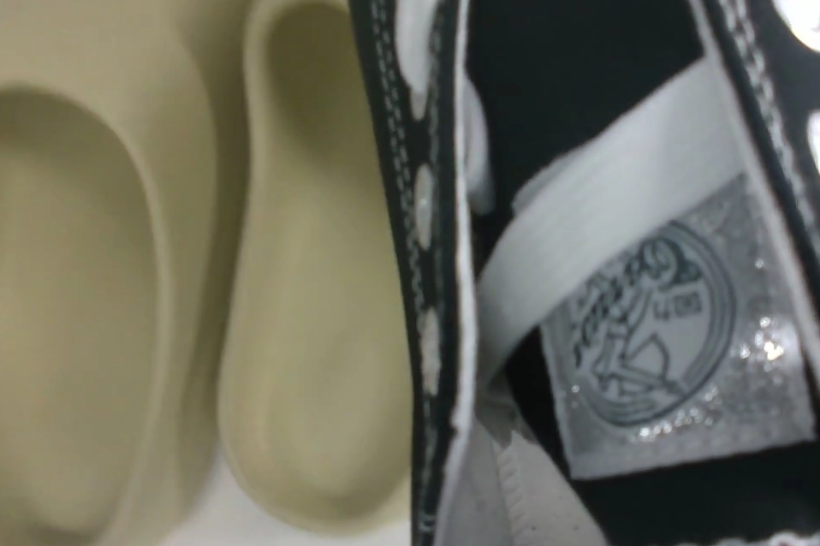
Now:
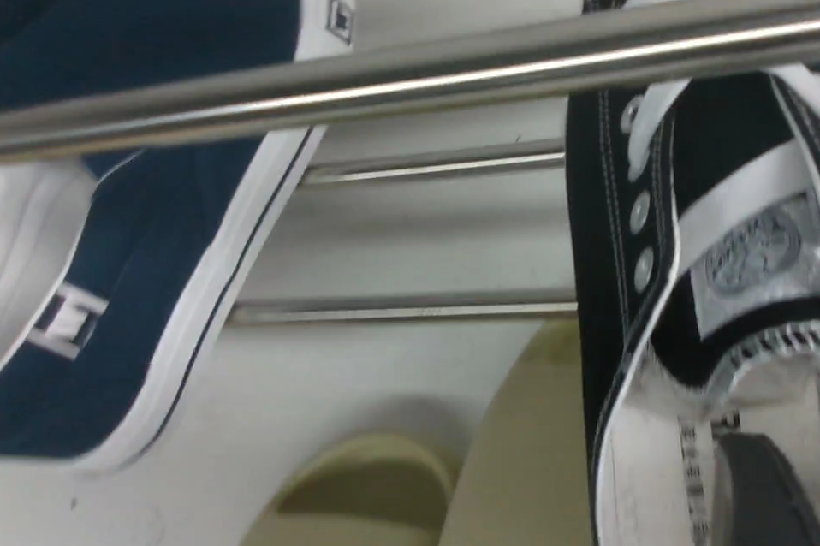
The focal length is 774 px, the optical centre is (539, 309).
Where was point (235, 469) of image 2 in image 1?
out of view
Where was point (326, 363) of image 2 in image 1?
out of view
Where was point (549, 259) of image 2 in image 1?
out of view
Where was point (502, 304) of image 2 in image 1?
out of view
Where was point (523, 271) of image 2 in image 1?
out of view
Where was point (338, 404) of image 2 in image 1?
out of view
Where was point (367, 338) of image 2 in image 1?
out of view
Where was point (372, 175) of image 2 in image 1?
out of view
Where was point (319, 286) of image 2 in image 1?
out of view
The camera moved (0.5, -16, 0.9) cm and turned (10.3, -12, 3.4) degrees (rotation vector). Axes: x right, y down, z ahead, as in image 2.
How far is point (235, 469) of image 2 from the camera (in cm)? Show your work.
In image 1: out of view, so can't triangulate
Depth: about 37.0 cm
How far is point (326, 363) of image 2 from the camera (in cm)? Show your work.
In image 1: out of view, so can't triangulate
Depth: about 36.6 cm
